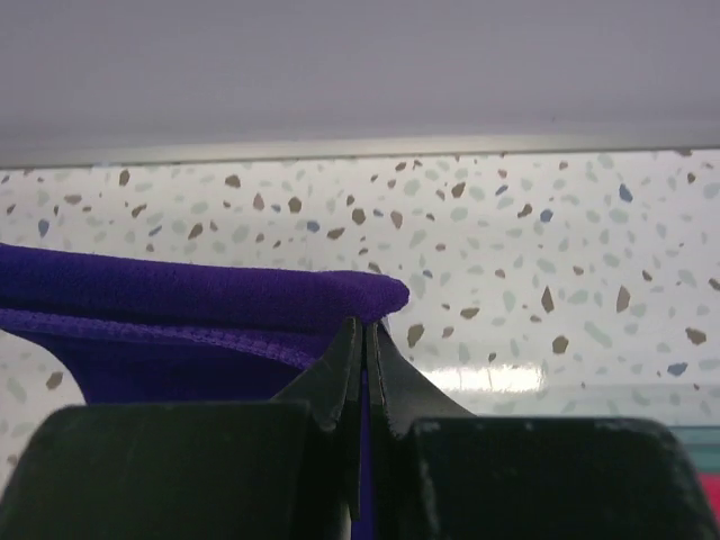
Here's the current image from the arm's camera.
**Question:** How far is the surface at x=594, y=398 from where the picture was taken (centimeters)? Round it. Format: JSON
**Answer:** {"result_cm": 41}

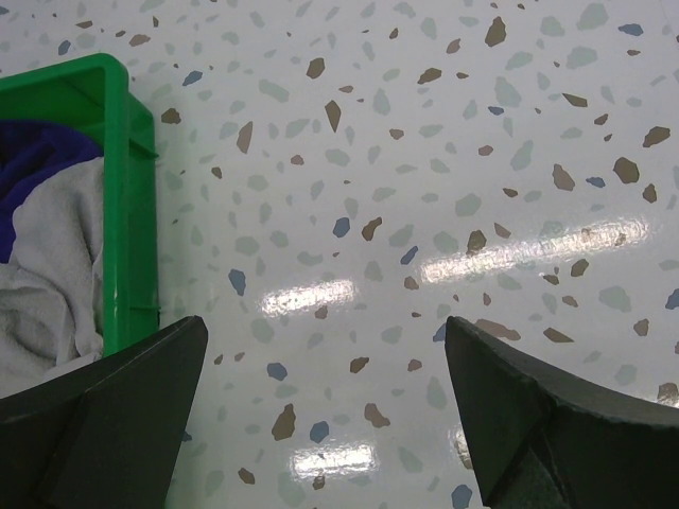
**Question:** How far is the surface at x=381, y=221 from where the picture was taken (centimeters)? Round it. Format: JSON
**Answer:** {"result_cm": 30}

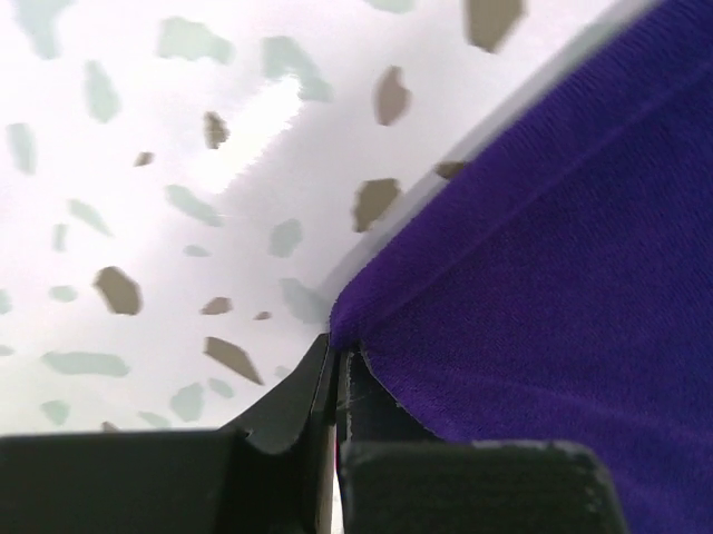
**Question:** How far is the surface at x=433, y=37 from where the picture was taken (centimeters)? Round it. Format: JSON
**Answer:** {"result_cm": 11}

